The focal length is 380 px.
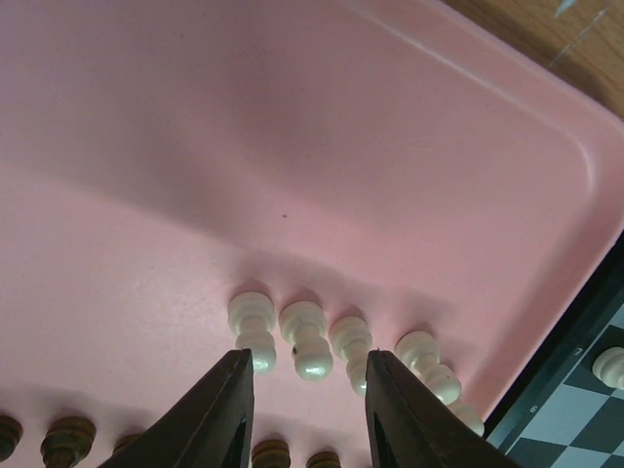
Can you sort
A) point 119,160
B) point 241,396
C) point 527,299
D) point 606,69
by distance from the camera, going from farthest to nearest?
point 527,299 → point 606,69 → point 119,160 → point 241,396

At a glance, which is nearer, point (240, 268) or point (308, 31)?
point (308, 31)

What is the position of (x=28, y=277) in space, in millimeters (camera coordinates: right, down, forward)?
(-82, 12, 110)

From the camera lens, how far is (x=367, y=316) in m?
0.141

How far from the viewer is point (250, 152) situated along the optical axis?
110 mm

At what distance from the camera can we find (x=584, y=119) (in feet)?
0.392

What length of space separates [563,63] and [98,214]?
5.90 inches

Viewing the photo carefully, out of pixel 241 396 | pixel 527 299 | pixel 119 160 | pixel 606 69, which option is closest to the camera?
pixel 241 396

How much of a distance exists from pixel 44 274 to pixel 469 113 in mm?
137

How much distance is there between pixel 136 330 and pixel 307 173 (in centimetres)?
7.6

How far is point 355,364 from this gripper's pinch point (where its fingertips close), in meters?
0.032

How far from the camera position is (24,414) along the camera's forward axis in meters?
0.128

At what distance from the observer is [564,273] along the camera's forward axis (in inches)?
5.67

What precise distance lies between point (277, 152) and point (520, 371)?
12.9 centimetres

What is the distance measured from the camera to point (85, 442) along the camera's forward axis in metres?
0.130

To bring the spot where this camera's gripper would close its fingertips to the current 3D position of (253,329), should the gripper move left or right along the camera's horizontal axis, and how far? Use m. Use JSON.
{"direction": "left", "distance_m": 0.018}

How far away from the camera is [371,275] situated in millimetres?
134

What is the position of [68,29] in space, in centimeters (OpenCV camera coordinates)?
(-5.7, -4.9, 9.0)

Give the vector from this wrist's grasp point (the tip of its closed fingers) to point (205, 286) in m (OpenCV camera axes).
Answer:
(-0.034, -0.018, 0.028)

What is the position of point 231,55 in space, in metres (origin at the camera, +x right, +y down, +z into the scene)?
(-0.020, -0.047, 0.099)

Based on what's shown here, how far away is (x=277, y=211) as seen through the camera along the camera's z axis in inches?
4.65

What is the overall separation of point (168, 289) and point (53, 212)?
0.127ft

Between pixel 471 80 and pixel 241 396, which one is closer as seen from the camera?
pixel 241 396

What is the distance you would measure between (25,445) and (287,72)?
153 millimetres

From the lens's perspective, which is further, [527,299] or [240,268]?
[527,299]

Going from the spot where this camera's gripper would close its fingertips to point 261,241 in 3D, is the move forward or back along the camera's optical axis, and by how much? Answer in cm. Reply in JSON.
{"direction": "forward", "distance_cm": 2.6}

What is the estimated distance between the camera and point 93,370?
127 millimetres
